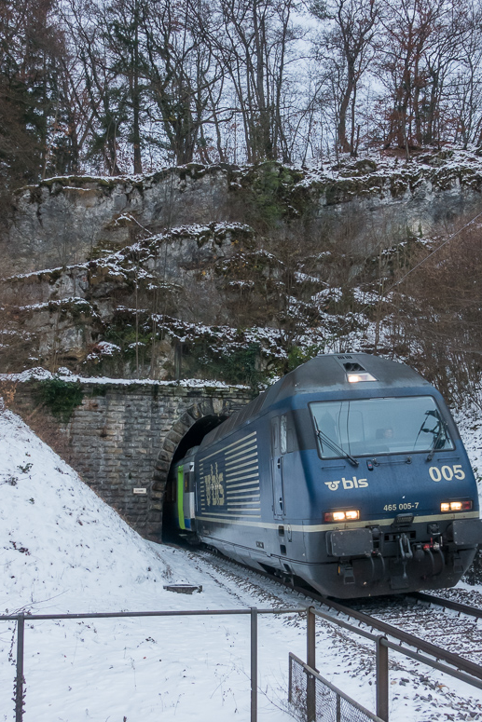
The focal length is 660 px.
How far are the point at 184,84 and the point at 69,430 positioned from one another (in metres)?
23.7

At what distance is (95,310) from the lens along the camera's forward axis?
80.4 ft

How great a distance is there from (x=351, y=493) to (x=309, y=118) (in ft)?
115

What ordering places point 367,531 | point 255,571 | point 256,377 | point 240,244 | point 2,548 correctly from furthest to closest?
point 240,244, point 256,377, point 255,571, point 2,548, point 367,531

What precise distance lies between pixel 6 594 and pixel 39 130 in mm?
30843

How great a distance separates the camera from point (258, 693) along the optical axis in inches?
233

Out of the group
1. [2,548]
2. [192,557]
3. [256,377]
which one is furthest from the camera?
[256,377]

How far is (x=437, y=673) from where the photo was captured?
5.73 metres

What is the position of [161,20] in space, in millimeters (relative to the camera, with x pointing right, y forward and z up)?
(-4253, 36180, 18368)

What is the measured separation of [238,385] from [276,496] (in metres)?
13.2

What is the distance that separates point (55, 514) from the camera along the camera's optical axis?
39.4 feet

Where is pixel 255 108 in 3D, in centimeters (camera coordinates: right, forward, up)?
(85, 3735, 1414)

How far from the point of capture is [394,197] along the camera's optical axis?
32.1 meters

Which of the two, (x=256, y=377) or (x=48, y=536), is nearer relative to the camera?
(x=48, y=536)

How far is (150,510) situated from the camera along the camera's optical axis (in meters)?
20.3

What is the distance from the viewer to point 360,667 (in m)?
6.09

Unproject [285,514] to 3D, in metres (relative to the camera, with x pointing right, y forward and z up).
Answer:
(0.59, 8.74, -2.04)

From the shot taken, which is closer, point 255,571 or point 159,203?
point 255,571

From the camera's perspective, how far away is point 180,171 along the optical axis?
32.8 m

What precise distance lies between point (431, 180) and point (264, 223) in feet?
27.4

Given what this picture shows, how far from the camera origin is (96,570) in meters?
11.2

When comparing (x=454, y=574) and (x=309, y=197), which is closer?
(x=454, y=574)

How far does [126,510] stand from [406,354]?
9.62 metres
